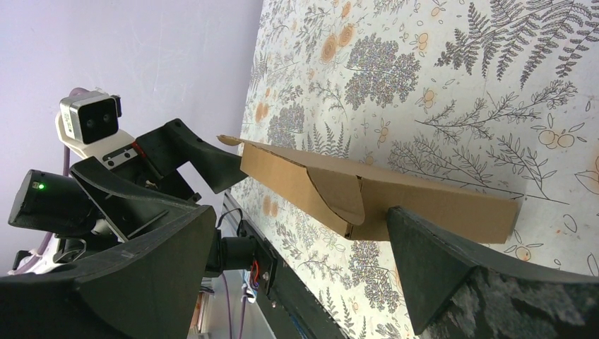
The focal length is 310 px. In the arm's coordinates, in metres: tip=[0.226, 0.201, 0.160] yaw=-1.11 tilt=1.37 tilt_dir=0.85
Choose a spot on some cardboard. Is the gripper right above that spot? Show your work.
Cardboard: pixel (344, 191)
Going straight down, the gripper lands at: (329, 212)
Offset right in the picture ≈ 0.006 m
Offset up in the picture ≈ 0.010 m
Picture right, in the arm's axes = (cos(yaw), sin(yaw)) = (cos(-1.11), sin(-1.11)) = (0.445, -0.896)
Picture up, in the arm's axes = (-sin(yaw), cos(yaw)) = (0.896, 0.445)
Move = offset right · picture right + offset up · picture up = 0.006 · (0.445, -0.896) + 0.010 · (0.896, 0.445) = (0.012, -0.001) m
New position = tip + move = (0.226, 0.201) + (0.012, -0.001) = (0.238, 0.200) m
Length of the move = √(0.012² + (-0.001)²) = 0.012 m
Lined up (within 0.02 m)? 0.012 < 0.02, so yes
